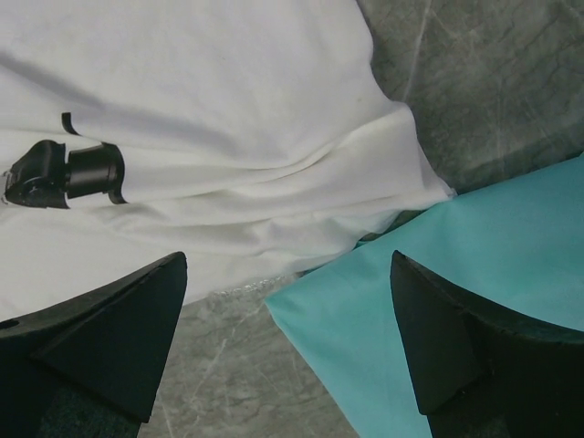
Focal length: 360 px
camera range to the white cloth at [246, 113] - 23 centimetres
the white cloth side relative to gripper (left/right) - left
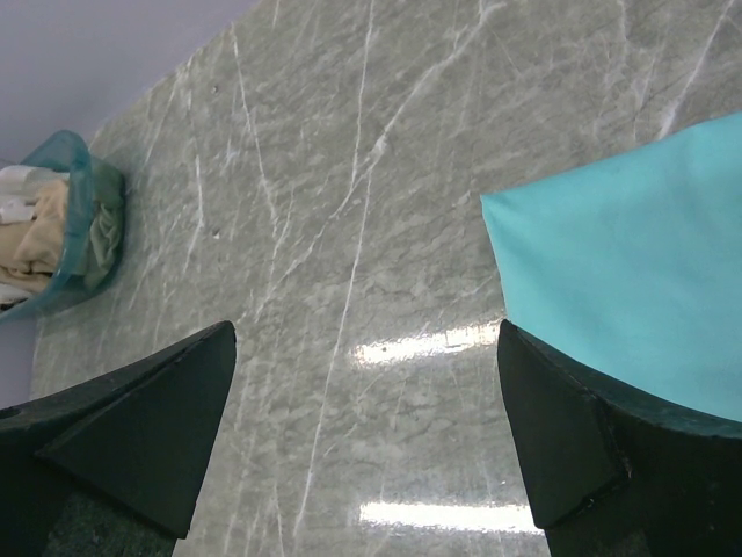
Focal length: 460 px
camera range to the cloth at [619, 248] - 26 centimetres
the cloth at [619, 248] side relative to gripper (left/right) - right
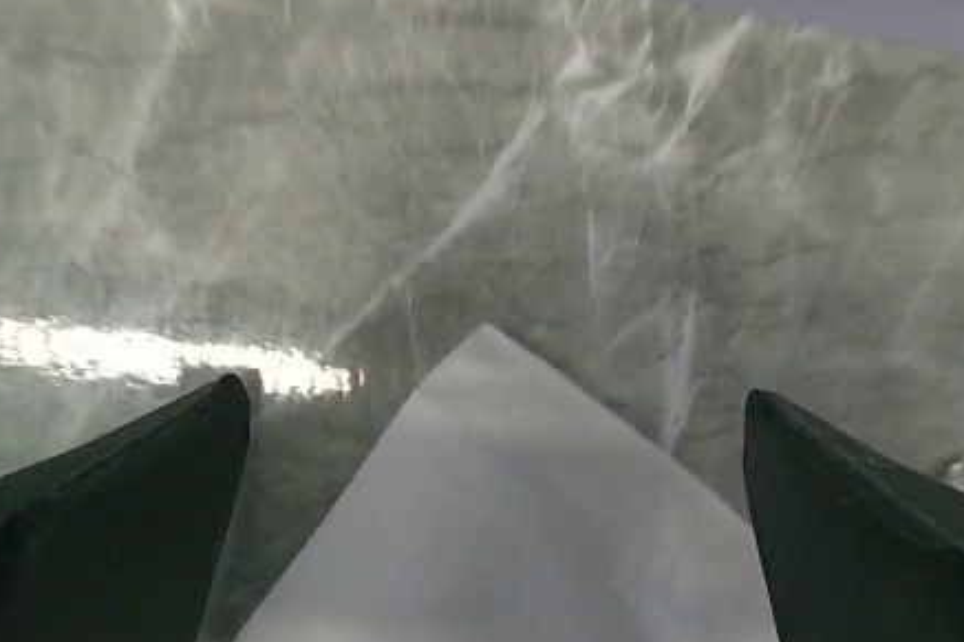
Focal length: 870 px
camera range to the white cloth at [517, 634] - 16 centimetres
